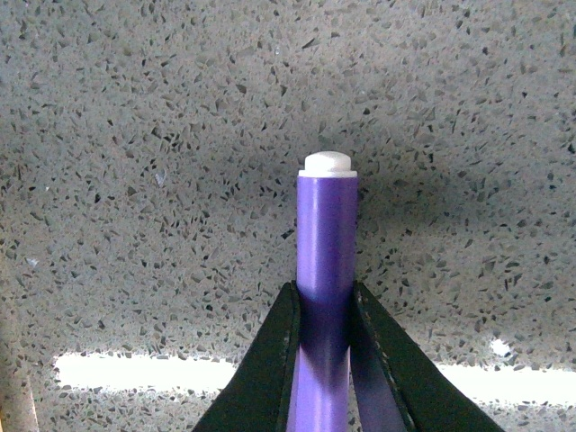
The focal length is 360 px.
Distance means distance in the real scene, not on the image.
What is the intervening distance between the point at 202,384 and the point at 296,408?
31mm

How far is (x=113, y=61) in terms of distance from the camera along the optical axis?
99 mm

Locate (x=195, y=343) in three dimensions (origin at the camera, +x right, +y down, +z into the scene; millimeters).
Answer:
(-28, 37, 110)

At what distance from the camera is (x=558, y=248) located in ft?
0.32

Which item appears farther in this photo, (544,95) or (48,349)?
(48,349)

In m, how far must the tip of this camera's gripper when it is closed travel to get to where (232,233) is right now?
0.03

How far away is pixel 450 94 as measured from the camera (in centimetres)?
9.3

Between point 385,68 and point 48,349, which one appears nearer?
point 385,68

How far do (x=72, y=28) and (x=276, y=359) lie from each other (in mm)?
103

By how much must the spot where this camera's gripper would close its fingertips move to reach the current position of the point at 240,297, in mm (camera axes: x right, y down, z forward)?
(-23, 1, 5)

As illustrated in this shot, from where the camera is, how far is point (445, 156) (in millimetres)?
96

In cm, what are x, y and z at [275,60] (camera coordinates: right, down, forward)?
(-0.3, -4.3, 9.5)

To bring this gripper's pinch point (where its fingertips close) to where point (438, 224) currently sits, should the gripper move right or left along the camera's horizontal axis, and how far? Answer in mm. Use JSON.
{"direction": "right", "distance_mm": 33}

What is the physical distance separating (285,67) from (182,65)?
0.093ft

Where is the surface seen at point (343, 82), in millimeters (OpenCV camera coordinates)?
(15, -37, 95)

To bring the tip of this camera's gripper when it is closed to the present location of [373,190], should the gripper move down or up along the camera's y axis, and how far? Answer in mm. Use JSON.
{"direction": "up", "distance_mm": 30}

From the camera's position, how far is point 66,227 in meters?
0.11

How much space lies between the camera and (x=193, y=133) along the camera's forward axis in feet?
0.33

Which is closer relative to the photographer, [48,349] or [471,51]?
[471,51]

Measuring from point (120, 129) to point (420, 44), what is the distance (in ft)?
0.28

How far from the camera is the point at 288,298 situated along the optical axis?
92mm

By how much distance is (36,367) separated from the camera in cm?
11.5

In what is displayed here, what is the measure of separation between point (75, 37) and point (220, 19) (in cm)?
4.1

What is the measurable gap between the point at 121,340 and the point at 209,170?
0.199 feet

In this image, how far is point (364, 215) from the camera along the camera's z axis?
0.10 m
